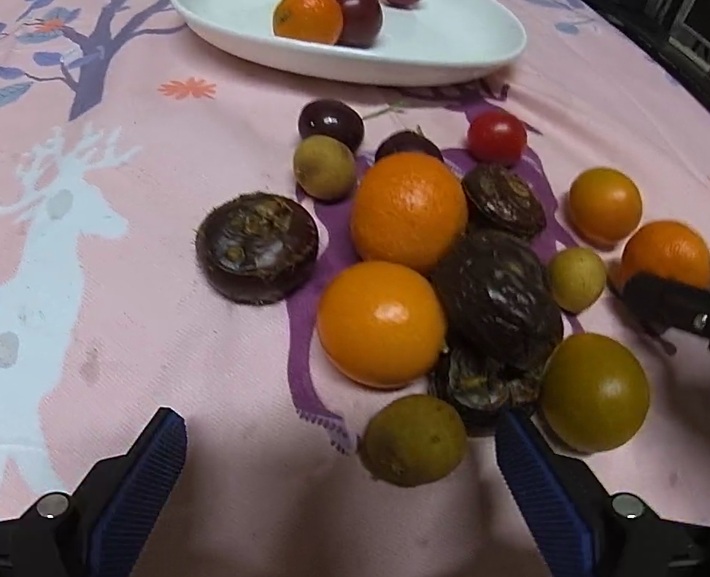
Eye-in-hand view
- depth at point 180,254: 15.8 cm
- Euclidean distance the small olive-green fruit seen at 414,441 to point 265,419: 4.6 cm
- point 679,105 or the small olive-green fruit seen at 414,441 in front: the small olive-green fruit seen at 414,441
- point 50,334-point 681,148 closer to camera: point 50,334
